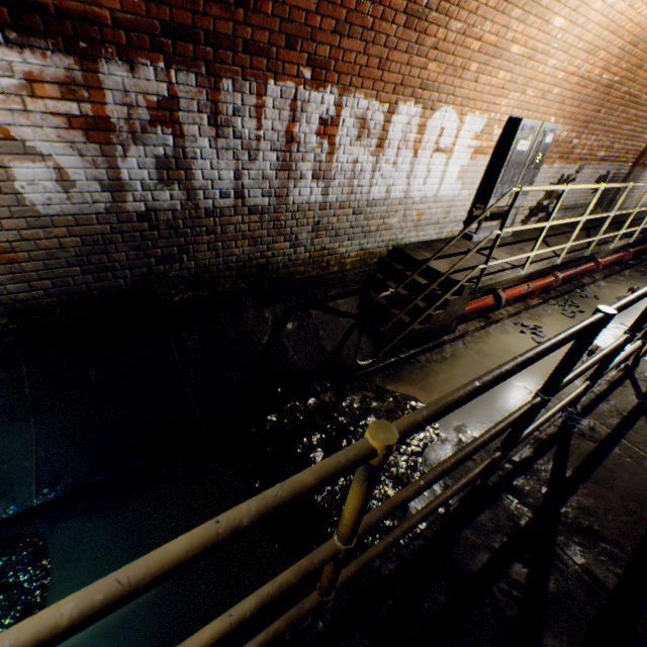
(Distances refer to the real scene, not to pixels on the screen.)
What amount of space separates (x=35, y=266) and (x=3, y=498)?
184 cm

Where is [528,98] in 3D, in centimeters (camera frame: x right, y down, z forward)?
(312, -343, 493)

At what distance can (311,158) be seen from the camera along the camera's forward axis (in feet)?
11.9

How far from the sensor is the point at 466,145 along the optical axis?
4.86 m

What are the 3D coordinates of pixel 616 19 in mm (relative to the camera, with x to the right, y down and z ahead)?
(3912, -4061, 4324)

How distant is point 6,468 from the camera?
252 cm

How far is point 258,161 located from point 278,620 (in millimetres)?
3536

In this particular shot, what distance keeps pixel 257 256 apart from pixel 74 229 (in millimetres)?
1775

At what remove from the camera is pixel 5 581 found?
6.59 feet

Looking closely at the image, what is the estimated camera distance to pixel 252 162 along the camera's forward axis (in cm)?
331

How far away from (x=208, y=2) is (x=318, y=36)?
0.99m

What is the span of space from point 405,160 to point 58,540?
5.26 metres

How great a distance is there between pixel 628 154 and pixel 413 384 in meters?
9.34

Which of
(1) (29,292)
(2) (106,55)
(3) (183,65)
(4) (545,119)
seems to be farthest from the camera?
(4) (545,119)

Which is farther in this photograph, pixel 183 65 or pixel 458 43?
pixel 458 43

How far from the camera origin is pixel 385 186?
4.46m

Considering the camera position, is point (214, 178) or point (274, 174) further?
point (274, 174)

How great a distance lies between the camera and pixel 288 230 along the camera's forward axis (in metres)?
4.00

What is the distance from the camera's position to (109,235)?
298 cm

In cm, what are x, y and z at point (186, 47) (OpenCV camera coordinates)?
(-107, -215, 252)

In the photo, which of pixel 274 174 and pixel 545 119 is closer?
pixel 274 174

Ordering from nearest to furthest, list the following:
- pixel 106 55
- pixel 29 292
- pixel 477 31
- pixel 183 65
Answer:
pixel 106 55 < pixel 183 65 < pixel 29 292 < pixel 477 31

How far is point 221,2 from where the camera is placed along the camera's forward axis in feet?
8.02
